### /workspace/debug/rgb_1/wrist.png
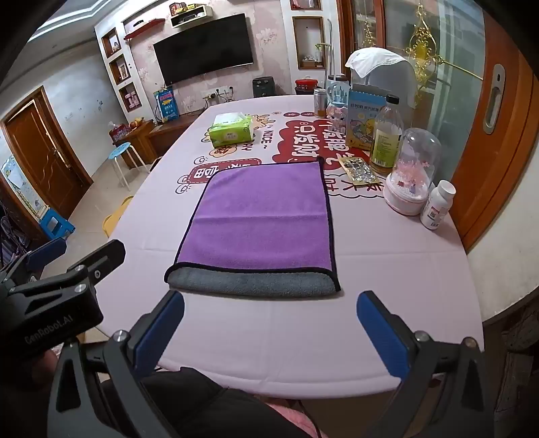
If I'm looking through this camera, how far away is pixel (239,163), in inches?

Approx. 21.7 in

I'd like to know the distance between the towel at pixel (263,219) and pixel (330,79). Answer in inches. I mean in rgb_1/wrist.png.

Approx. 29.4 in

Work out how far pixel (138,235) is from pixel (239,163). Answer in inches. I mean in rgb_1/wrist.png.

Approx. 13.2 in

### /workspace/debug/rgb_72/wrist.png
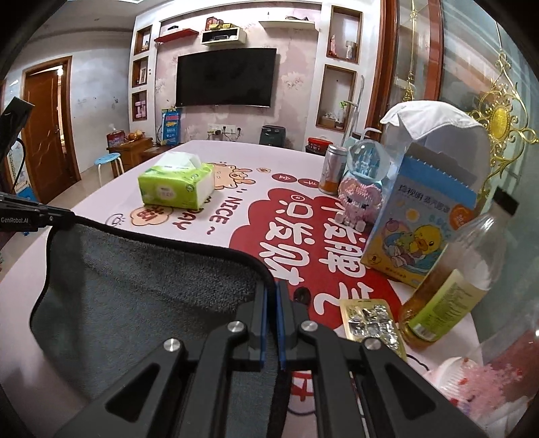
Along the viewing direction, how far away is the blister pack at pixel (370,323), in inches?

Approx. 8.0 in

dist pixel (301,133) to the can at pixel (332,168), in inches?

Approx. 64.3 in

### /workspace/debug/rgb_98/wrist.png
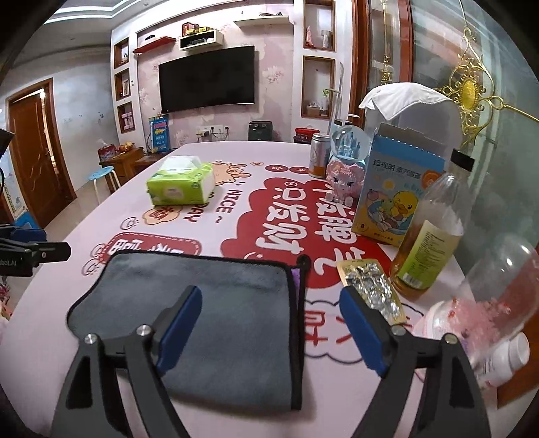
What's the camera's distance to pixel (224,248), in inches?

Approx. 12.5 in

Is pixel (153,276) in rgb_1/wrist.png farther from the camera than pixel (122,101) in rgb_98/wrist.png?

Nope

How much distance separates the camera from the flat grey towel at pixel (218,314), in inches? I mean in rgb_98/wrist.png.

Approx. 8.4 in

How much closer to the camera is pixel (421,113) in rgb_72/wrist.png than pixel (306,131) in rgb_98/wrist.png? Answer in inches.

50.6 in

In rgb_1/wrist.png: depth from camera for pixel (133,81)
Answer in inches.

Approx. 64.8 in

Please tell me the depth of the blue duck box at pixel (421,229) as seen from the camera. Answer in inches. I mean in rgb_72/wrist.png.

Approx. 8.6 in

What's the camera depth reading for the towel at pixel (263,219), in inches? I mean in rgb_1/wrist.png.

Approx. 16.0 in

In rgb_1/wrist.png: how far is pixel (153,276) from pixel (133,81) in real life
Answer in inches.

Approx. 111.2 in

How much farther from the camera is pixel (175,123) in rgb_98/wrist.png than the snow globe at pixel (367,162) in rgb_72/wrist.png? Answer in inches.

63.3 in

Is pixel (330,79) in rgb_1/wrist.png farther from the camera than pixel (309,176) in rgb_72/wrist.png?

Yep

